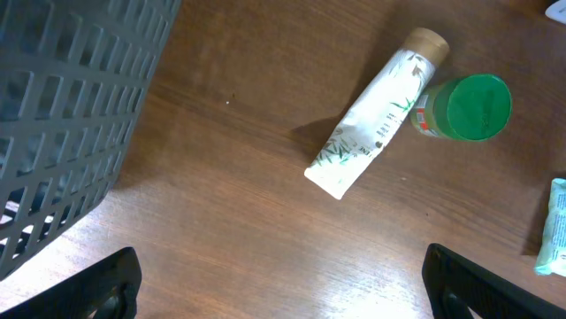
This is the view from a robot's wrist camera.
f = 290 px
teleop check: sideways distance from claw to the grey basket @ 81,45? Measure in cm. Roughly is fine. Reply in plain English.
The left/right gap between the gripper fingers and the grey basket @ 81,45 measures 12cm left.
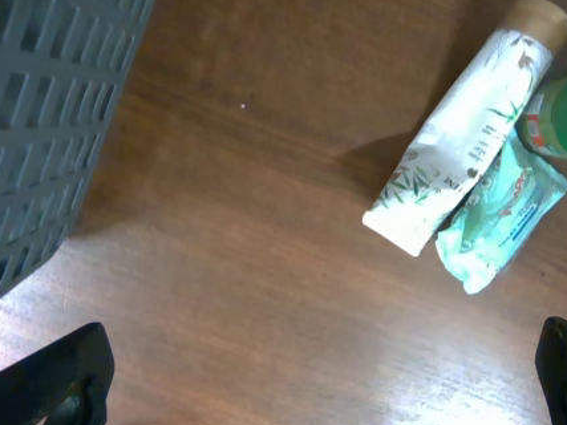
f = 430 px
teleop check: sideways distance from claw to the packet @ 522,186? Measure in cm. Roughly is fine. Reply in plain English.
The left/right gap between the gripper fingers and the packet @ 522,186 measures 15cm right.
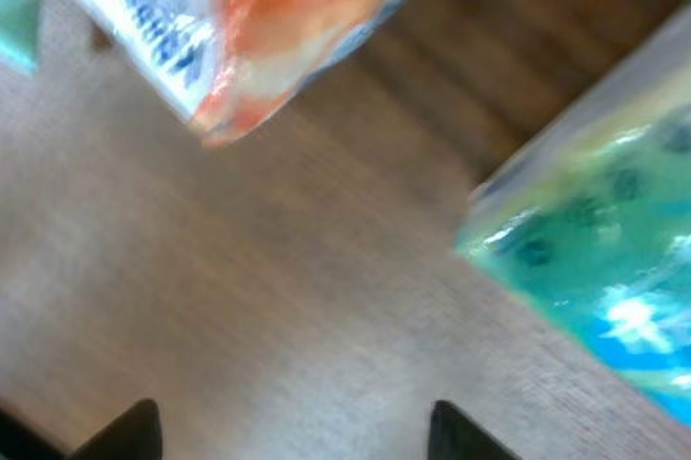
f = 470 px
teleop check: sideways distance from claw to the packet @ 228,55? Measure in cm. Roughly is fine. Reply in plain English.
The left/right gap between the gripper fingers and the packet @ 228,55 measures 1cm left.
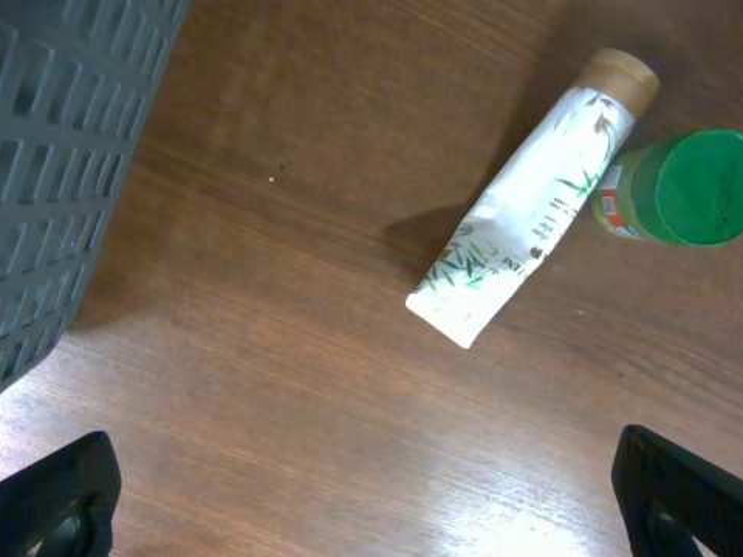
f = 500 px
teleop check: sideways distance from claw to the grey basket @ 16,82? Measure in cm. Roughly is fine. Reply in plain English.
The left/right gap between the gripper fingers and the grey basket @ 16,82 measures 13cm left.
